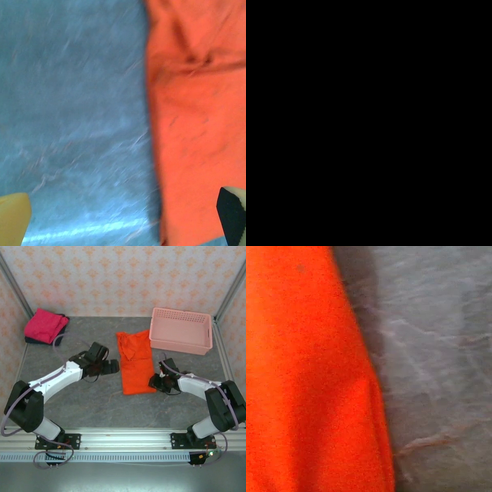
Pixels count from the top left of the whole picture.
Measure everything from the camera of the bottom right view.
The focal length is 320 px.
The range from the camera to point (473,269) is 8 centimetres.
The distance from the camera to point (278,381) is 9 centimetres.
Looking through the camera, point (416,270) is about 8 centimetres away.
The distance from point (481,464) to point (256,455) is 7 centimetres.
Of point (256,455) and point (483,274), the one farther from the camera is point (256,455).
